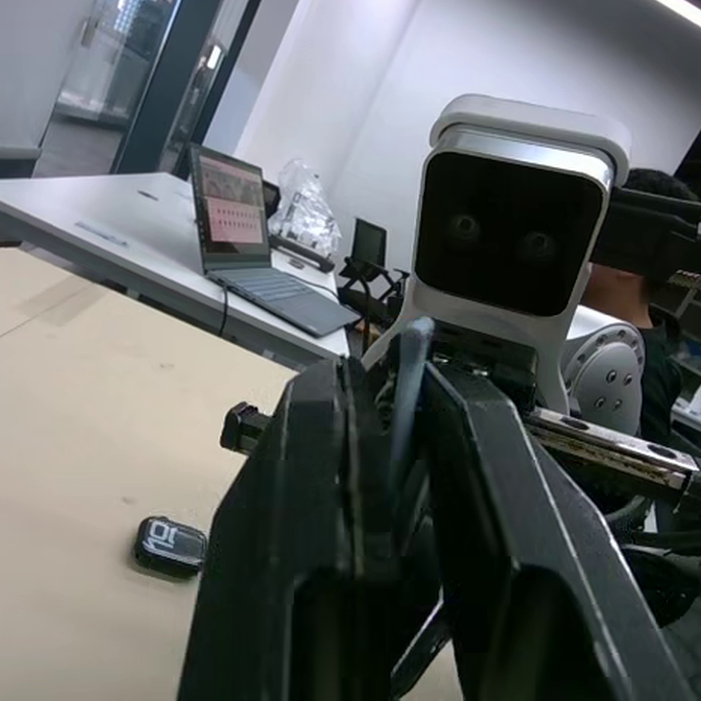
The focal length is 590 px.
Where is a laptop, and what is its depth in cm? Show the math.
Pixel: (226, 184)
Edge pixels: (191, 161), (306, 332)
Span in the image = sqrt((306 - 191)**2 + (332 - 161)**2) = 206 px
True span ~ 37.5 cm
Distance = focal length * true span / span in the image = 590 * 37.5 / 206 = 107.4 cm
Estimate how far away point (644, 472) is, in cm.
13.1
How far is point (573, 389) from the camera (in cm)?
23.7
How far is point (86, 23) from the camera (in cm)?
141.5
